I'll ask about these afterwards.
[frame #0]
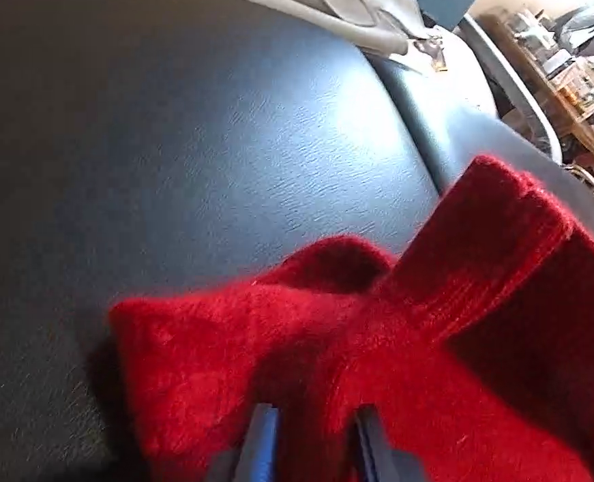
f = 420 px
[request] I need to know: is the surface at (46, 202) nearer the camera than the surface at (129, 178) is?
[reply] yes
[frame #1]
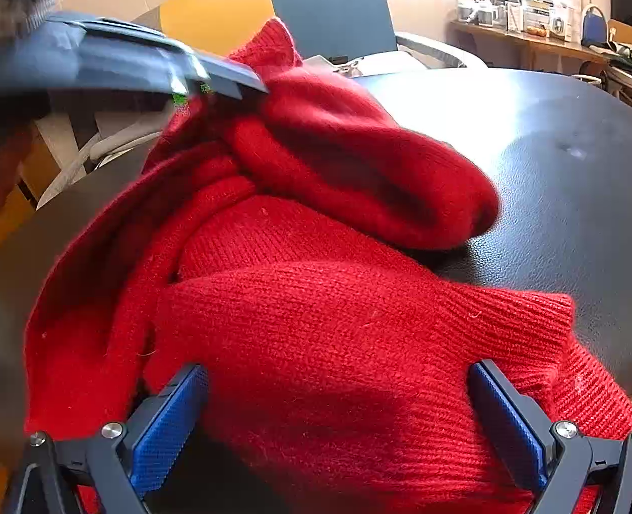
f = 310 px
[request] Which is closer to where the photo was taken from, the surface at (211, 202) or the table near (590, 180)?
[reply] the surface at (211, 202)
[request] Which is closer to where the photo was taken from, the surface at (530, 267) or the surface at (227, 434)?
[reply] the surface at (227, 434)
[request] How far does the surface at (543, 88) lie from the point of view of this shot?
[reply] 38.0 centimetres
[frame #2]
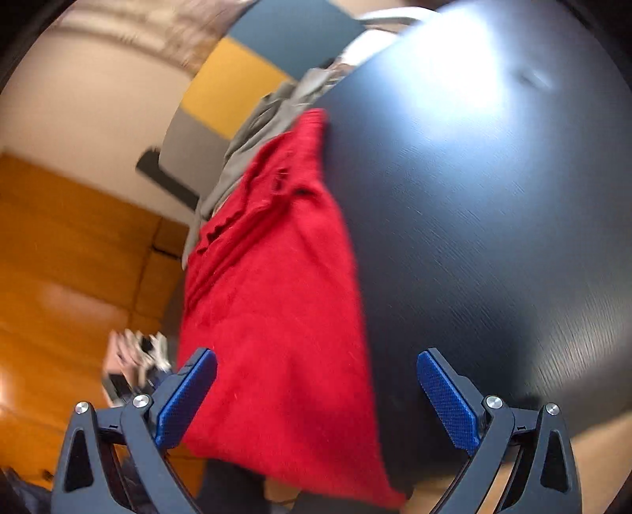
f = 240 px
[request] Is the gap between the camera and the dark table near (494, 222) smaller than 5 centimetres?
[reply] no
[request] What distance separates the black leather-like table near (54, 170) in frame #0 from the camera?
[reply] 14.7 centimetres
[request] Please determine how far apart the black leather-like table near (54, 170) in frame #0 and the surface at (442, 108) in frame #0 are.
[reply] 35.8 centimetres
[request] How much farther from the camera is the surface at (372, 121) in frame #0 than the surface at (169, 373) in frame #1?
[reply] 18.4 centimetres
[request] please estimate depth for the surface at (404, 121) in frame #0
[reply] 33.2 centimetres
